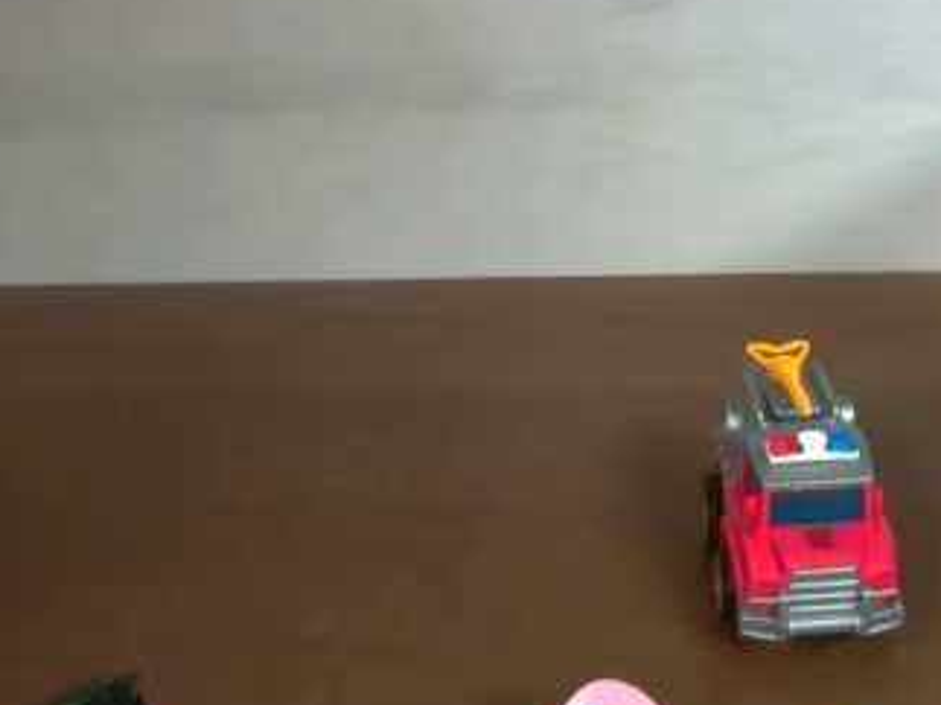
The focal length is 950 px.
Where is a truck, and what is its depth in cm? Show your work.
Location: (799, 537)
Endpoints: (788, 345), (810, 636)
Size in pixels = √((810 − 788)² + (636 − 345)²) = 292 px
True size ≈ 11.0 cm
Depth = focal length × true size / size in pixels = 950 × 11.0 / 292 = 35.8 cm
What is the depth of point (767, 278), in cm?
61.5
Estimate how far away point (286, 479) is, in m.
0.45
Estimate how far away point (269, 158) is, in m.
0.62
